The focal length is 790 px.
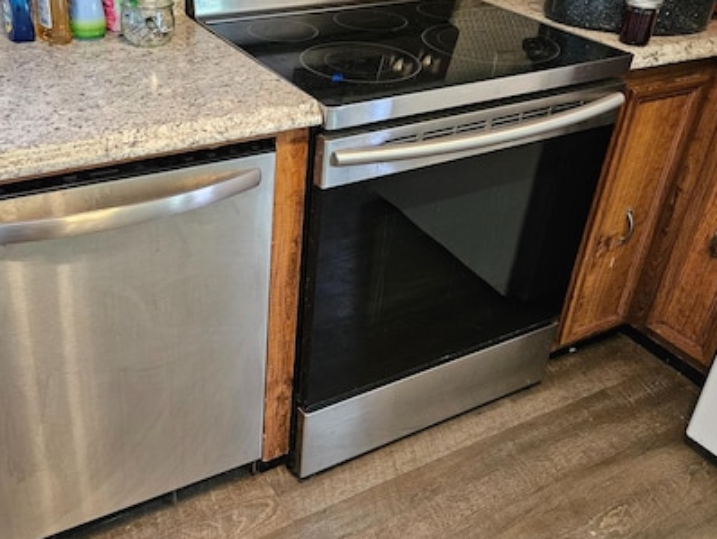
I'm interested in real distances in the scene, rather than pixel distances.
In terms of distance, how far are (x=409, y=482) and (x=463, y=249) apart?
0.53m

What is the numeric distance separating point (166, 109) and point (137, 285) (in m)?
0.29

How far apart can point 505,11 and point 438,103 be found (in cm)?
62

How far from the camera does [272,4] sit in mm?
1669

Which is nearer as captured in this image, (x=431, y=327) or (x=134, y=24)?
(x=134, y=24)

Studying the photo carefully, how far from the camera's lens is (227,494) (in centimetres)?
168

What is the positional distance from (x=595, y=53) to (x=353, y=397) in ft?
2.78

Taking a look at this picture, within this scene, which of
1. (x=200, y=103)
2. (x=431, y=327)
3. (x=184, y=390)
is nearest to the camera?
(x=200, y=103)

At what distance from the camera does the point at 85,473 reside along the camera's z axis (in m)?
1.41

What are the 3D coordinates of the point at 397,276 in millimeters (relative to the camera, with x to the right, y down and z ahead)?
(73, 13, 1533)

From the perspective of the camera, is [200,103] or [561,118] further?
[561,118]

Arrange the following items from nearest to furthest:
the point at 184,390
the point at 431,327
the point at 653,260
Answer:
the point at 184,390 < the point at 431,327 < the point at 653,260

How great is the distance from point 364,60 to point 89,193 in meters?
0.61

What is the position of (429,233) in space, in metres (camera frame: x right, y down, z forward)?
(0.13, -0.07, 1.52)

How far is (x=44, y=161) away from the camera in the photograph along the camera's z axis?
3.38 feet

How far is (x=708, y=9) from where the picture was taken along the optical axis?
1723 mm

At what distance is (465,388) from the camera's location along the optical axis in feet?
6.13

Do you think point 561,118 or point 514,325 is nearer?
point 561,118

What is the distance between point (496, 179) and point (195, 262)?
62cm

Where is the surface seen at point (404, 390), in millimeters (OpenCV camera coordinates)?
(97, 259, 1735)

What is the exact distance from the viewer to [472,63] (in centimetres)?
148

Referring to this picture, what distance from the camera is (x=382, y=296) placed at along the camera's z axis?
5.06 ft

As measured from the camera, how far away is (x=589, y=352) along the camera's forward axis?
2210 millimetres
